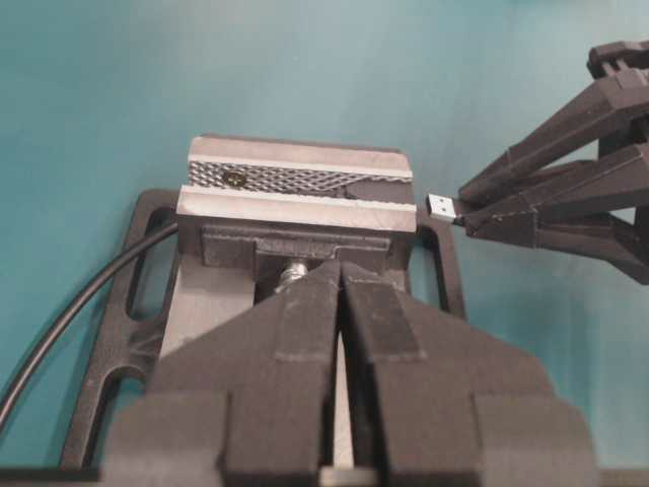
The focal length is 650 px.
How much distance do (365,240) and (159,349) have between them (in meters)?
0.098

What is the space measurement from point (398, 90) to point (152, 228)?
0.655 feet

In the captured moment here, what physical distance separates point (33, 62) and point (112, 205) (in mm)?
145

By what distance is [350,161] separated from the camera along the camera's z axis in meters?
0.301

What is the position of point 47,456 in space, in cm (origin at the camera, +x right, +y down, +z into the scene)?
(-10.4, 8.4, 25.1)

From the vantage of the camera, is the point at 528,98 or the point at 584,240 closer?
the point at 584,240

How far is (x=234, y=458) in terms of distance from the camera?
6.7 centimetres

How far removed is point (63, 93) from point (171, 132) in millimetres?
76

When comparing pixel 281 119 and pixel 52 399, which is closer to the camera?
pixel 52 399

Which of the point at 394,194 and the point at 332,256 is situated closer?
the point at 332,256

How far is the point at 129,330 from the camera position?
0.280 metres

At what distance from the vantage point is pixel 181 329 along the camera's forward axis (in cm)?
26.2

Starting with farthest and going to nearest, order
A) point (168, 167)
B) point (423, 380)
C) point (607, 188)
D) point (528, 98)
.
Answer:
point (528, 98) → point (168, 167) → point (607, 188) → point (423, 380)

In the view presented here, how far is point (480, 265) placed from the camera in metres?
0.340

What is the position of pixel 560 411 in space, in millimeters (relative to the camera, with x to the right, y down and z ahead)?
(28, 19, 73)

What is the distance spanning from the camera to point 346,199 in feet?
0.958

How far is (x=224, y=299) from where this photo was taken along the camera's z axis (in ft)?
0.897

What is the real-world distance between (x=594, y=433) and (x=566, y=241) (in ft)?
0.287

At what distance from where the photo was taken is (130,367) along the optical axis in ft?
0.880

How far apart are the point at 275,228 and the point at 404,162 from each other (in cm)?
7.3

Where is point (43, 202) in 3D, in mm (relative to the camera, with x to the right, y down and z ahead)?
(-142, -20, 338)

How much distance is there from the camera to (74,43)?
43.7 cm

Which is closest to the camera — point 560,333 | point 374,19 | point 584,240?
point 584,240
